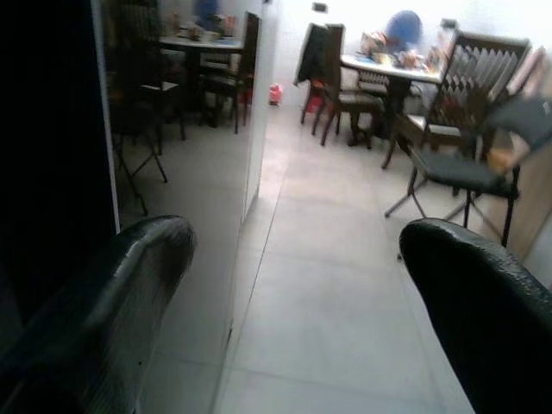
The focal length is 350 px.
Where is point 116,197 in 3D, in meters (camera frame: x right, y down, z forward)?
(-0.083, -0.005, 0.181)

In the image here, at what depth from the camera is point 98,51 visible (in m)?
0.146

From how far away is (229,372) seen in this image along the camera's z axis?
0.954 m

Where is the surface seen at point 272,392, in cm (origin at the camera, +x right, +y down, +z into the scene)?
(-1.0, 48.7, 91.5)

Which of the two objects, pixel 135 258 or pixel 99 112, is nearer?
pixel 135 258

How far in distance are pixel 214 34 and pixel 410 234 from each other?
30.3 cm

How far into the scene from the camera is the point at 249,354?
1009 millimetres

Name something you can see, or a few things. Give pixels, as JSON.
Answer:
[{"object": "dining table", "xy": [388, 68]}]

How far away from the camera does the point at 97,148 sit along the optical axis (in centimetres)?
16.4

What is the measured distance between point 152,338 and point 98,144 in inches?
4.61

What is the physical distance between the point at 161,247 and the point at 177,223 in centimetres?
1.1

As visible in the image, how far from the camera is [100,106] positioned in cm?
15.6

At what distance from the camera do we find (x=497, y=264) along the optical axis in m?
0.071

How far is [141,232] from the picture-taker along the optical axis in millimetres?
79

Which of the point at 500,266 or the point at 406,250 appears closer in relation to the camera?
the point at 500,266

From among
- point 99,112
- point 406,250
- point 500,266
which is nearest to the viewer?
point 500,266

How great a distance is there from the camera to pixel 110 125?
0.163 meters

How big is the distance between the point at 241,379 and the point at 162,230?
0.972 metres
